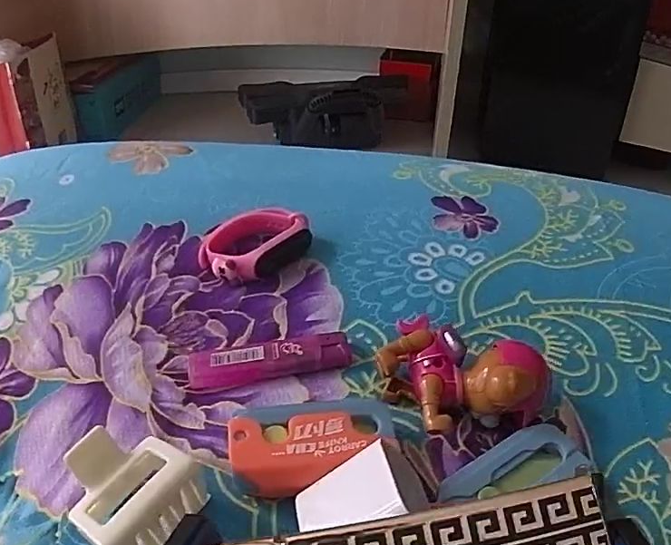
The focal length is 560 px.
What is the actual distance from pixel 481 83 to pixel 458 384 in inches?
47.68

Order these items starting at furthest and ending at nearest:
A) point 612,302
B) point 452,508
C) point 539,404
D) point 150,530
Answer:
point 612,302, point 539,404, point 150,530, point 452,508

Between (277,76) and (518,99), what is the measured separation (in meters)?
0.756

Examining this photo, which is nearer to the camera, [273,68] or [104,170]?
[104,170]

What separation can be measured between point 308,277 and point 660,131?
123.1 cm

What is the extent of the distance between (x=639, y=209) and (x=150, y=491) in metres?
0.379

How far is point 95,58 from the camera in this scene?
59.39 inches

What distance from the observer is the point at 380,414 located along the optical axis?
9.11 inches

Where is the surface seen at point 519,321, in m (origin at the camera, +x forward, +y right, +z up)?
(0.294, 0.101, -0.026)

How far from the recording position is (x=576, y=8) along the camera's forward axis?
1.040 meters

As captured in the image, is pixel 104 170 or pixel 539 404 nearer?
pixel 539 404

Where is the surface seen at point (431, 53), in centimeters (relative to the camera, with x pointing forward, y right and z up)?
(137.8, 23.4, 58.7)

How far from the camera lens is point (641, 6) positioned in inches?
39.01

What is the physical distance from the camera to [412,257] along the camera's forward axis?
1.090 feet

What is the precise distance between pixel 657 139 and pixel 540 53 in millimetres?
379

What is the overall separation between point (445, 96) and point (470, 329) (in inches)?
30.88

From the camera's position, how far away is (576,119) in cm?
119.8

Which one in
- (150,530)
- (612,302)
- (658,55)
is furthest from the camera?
(658,55)

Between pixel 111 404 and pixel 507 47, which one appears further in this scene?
pixel 507 47

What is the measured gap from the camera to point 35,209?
0.402m

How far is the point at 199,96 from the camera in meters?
1.694

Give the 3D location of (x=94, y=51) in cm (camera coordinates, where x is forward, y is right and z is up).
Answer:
(147.4, -72.6, 68.4)

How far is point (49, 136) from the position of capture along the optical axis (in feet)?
4.215
